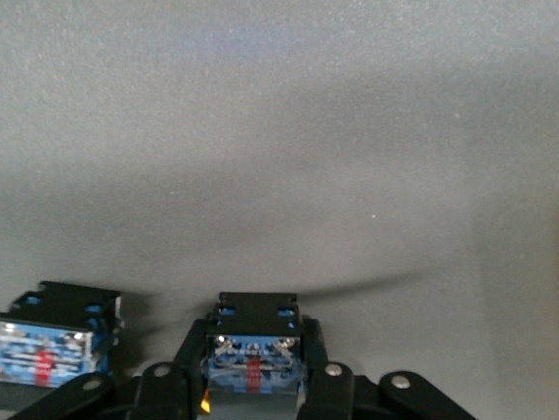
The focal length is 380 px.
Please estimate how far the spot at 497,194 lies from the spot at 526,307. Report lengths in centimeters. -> ~5.6 centimeters.
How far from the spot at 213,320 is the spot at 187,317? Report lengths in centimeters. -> ~2.4 centimeters.
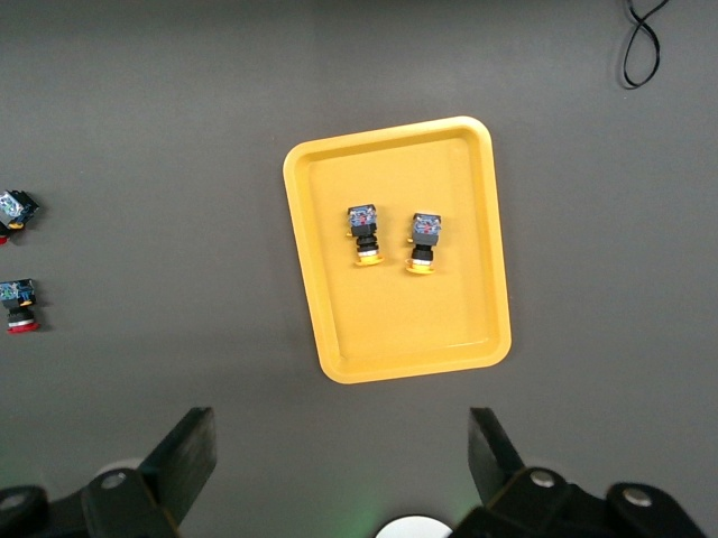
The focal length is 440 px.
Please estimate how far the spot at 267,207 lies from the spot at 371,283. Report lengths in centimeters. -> ~17.8 centimeters.
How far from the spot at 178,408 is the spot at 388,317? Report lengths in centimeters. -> ~35.9 centimeters.
